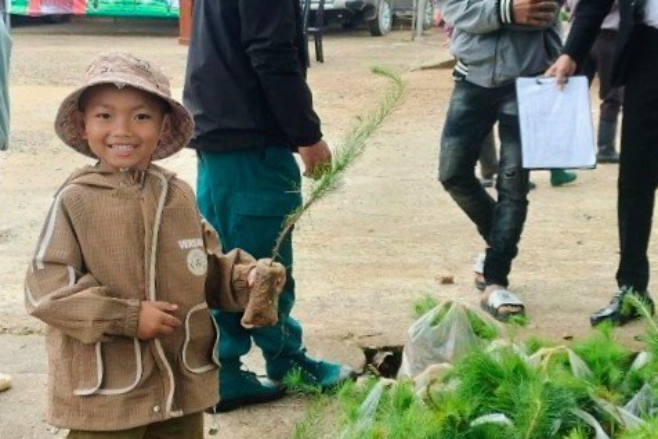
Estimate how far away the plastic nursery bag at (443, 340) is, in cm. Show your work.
Opposite edges: (399, 376), (490, 321)
Actual size ≈ 32.8 cm
Size in pixels = √((490 - 399)² + (376 - 321)²) = 106 px
Focal length ≈ 1350 px
Distance = focal length · actual size / size in pixels = 1350 · 32.8 / 106 = 417.7 cm
